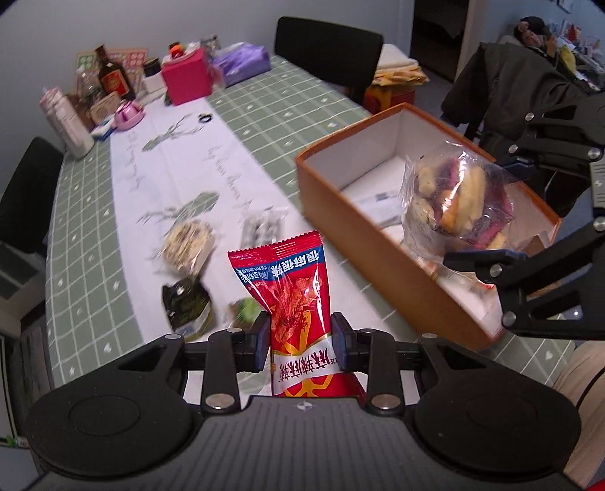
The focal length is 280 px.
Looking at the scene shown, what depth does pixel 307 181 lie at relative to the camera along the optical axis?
33.5 centimetres

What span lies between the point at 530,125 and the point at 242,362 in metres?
0.21

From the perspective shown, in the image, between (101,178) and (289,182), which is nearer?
(289,182)

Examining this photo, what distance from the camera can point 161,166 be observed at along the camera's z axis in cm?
52.2

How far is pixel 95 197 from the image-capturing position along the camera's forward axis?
1.671 feet

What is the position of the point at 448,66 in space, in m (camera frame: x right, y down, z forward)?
(1.417, -1.817, 2.047)

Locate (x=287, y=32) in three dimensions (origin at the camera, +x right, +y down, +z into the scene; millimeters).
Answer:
(-52, -710, 710)

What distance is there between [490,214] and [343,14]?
1.27 meters

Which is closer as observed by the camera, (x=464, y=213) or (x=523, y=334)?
(x=523, y=334)

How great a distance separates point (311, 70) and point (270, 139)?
0.40 meters

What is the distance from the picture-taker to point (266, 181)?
465 millimetres

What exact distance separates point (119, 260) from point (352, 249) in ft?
1.27

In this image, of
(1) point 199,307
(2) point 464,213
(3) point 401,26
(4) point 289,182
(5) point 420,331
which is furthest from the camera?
(3) point 401,26

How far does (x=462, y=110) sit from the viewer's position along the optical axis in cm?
74.0

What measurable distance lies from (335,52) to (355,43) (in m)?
0.07

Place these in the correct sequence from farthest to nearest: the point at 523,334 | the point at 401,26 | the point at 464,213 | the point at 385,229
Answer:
the point at 401,26, the point at 385,229, the point at 464,213, the point at 523,334

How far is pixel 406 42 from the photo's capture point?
1.15m

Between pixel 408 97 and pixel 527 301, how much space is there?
3.873ft

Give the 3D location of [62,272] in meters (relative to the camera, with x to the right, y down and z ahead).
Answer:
(-0.487, 0.041, 0.416)

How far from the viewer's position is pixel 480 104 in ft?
2.21

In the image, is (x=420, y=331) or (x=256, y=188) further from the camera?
(x=256, y=188)

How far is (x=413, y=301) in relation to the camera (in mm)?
288

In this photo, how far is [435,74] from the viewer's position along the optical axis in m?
2.01
